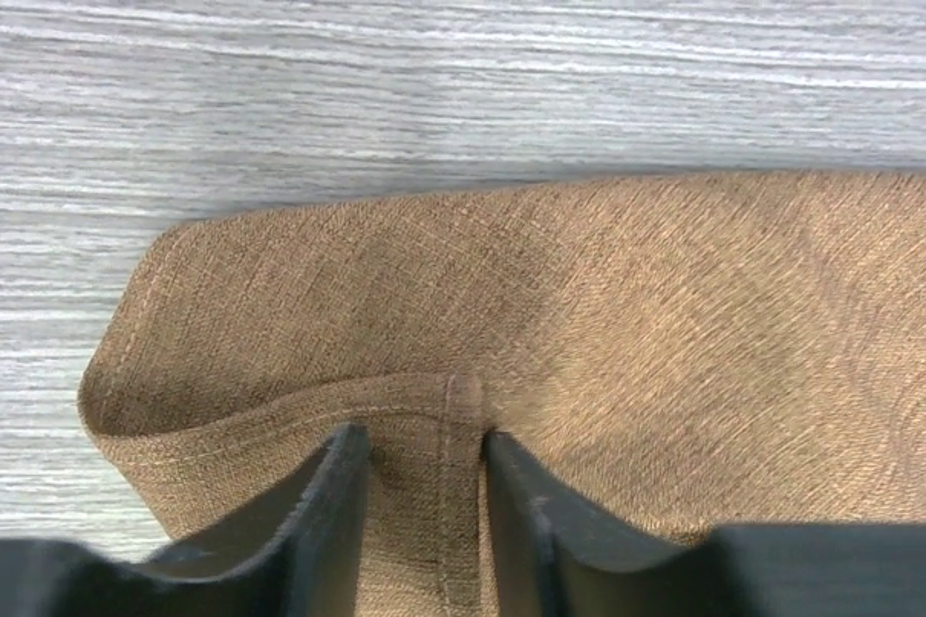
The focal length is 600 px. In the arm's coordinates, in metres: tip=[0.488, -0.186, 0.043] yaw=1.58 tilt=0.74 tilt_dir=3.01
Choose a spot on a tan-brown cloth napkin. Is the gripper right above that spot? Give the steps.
Tan-brown cloth napkin: pixel (700, 343)
Where the gripper would land: (414, 423)
Error right in the picture ≈ 0.084 m
Error up in the picture ≈ 0.022 m
Picture right, in the arm's axes = (cos(yaw), sin(yaw)) = (cos(1.58), sin(1.58)) = (-0.009, 1.000)
Picture up, in the arm's axes = (-sin(yaw), cos(yaw)) = (-1.000, -0.009)
Move = error right × picture right + error up × picture up = 0.084 × (-0.009, 1.000) + 0.022 × (-1.000, -0.009) = (-0.023, 0.084) m
Goal = tip + move = (0.488, -0.186) + (-0.023, 0.084) = (0.465, -0.102) m
Distance to move = √((-0.023)² + 0.084²) = 0.087 m
Lined up (within 0.02 m)? 0.087 ≥ 0.02, so no
